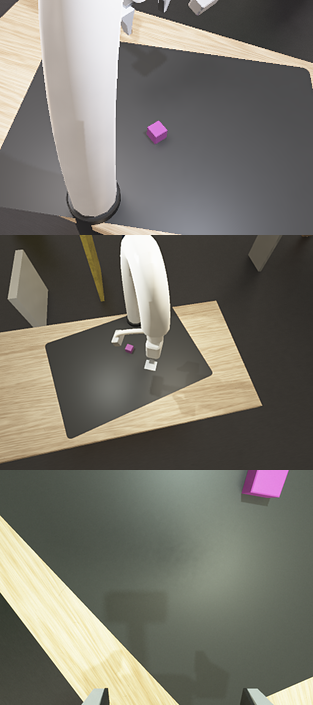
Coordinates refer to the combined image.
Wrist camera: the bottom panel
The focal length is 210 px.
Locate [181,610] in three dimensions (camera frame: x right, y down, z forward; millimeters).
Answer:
(33, 31, 278)

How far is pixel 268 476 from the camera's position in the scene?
19.1 centimetres

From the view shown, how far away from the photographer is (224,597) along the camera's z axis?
26.9 centimetres

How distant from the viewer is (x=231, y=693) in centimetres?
32.9

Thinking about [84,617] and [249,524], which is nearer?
[249,524]

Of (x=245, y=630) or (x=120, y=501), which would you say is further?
(x=245, y=630)

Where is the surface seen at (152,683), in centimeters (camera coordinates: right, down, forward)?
(-0.6, 15.1, 32.9)

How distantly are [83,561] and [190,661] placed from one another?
0.206 metres

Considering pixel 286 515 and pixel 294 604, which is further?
pixel 294 604

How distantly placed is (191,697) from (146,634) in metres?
0.137

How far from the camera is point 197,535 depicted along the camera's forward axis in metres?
0.241

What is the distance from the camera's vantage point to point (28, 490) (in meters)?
0.231

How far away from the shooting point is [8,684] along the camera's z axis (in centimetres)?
151.8

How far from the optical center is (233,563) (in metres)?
0.251

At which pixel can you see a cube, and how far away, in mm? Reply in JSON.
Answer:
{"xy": [265, 483], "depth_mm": 194}

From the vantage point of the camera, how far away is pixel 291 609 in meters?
0.271

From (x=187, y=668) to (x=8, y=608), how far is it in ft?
4.414

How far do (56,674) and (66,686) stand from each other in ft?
0.413
